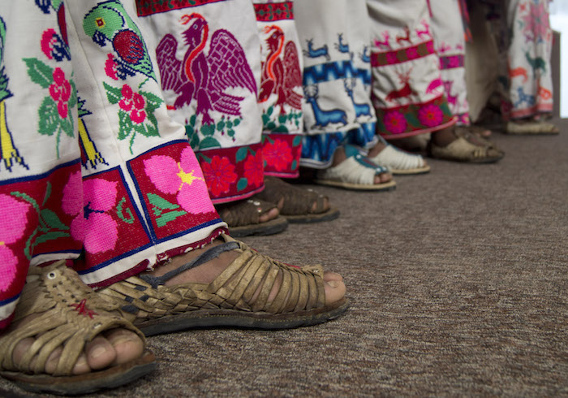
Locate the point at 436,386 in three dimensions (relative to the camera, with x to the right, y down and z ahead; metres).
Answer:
(0.14, 0.17, 0.46)

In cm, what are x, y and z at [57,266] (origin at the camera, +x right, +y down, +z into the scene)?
(-23, 7, 53)

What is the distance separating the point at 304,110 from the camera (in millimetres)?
1349

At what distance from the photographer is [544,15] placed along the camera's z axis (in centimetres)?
229

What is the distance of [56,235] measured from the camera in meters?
0.54

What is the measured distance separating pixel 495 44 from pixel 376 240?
7.13ft

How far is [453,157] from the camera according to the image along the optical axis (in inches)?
67.4

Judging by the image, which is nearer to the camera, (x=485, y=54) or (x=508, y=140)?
(x=508, y=140)

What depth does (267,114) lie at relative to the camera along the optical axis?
1138mm

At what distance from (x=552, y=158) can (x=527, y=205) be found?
26.5 inches

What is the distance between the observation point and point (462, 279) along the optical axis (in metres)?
0.71

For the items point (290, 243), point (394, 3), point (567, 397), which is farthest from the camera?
point (394, 3)

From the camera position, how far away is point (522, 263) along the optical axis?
762mm

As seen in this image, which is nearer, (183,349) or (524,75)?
(183,349)

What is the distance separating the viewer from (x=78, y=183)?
0.54 meters

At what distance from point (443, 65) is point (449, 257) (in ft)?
4.40

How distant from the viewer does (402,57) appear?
63.4 inches

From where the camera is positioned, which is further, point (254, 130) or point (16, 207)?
point (254, 130)

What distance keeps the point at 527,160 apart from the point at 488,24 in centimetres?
131

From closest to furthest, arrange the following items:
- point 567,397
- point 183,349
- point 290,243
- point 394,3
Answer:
1. point 567,397
2. point 183,349
3. point 290,243
4. point 394,3

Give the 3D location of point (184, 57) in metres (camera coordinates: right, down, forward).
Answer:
(-0.17, -0.24, 0.88)

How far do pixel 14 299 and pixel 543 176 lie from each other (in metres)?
1.34

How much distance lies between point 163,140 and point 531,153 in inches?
61.4
